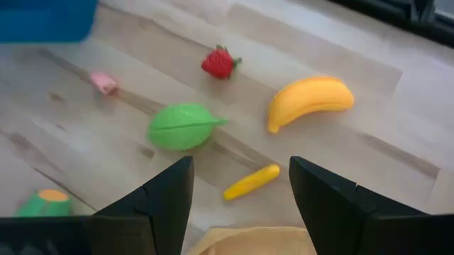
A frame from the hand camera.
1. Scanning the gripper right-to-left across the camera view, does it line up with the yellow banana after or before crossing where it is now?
before
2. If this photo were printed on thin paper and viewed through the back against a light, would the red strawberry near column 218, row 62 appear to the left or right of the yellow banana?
right
